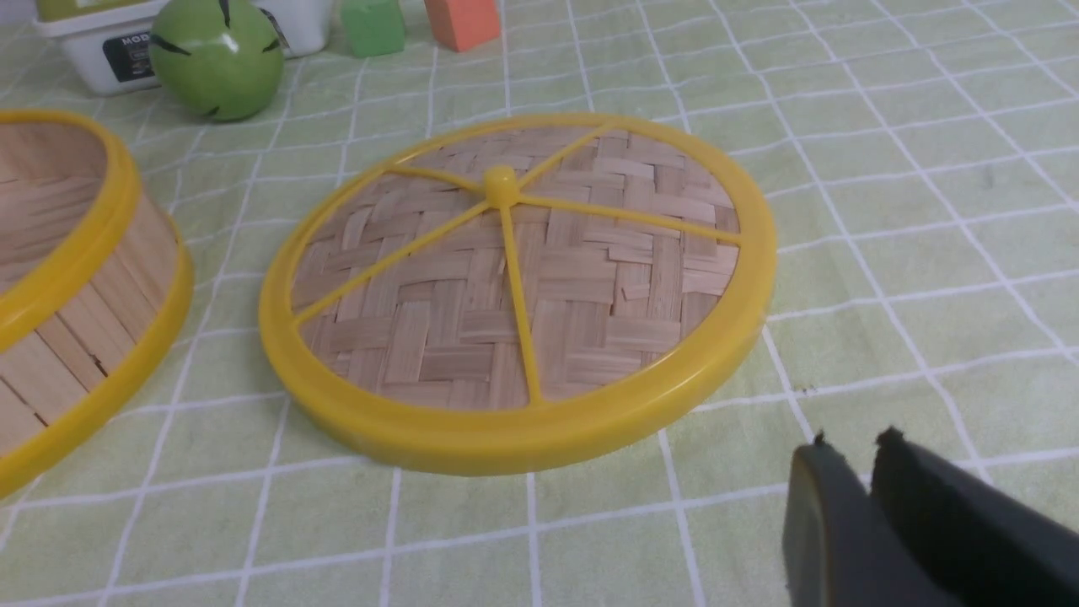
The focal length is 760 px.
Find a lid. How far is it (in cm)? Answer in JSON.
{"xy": [518, 264], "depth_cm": 29.9}
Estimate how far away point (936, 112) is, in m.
0.39
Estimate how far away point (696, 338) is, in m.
0.27
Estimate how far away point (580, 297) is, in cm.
28.7
